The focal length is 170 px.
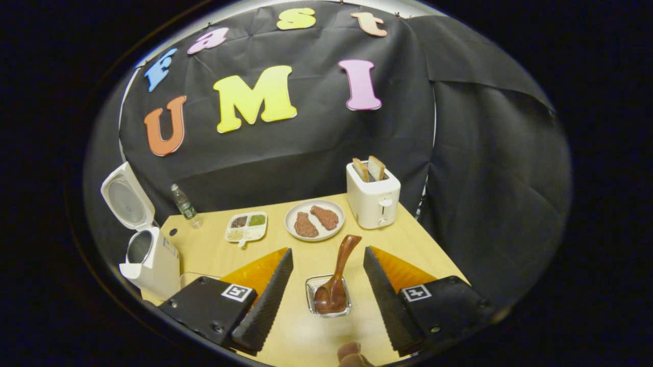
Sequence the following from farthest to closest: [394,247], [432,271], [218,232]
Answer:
[218,232] → [394,247] → [432,271]

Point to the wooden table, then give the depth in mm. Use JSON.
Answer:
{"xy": [408, 239], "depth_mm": 435}

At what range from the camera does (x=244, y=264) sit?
1.263ft

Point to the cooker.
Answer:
(150, 260)

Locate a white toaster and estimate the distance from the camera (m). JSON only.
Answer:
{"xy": [373, 204], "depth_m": 0.442}

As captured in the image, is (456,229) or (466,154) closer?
(466,154)

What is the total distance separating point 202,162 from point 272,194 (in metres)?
0.392

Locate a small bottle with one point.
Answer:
[184,205]

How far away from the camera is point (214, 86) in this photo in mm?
470

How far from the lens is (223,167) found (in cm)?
63.3

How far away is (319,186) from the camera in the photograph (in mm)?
787

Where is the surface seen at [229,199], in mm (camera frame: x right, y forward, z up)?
(-476, 700, -72)

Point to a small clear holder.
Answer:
(312, 285)

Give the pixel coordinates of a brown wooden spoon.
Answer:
(334,285)

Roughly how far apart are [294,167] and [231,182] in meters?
0.305

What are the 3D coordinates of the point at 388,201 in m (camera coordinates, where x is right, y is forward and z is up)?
(0.171, 0.439, -0.048)

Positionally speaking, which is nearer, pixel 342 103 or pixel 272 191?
pixel 342 103

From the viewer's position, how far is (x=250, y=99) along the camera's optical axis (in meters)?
0.555

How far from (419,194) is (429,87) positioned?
783mm

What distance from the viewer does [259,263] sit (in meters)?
0.107

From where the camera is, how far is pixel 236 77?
485mm

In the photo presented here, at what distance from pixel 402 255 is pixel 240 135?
0.776 meters

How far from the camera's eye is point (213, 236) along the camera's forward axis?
1.598 ft
